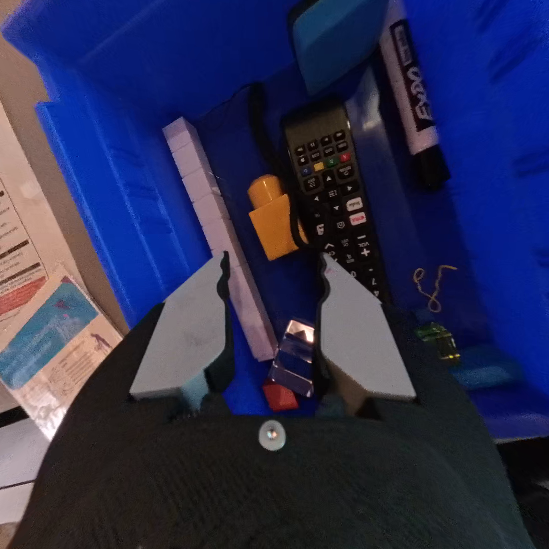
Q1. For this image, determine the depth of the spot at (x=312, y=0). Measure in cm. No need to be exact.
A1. Around 12 cm.

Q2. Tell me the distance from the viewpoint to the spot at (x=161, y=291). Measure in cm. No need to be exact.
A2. The depth is 14 cm.

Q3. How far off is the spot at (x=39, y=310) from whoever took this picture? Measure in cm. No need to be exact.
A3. About 27 cm.

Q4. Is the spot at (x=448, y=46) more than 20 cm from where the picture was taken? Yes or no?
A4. no

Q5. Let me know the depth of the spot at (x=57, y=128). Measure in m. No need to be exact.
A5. 0.11 m, roughly.

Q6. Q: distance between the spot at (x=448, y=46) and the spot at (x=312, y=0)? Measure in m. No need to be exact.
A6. Straight line: 0.08 m.

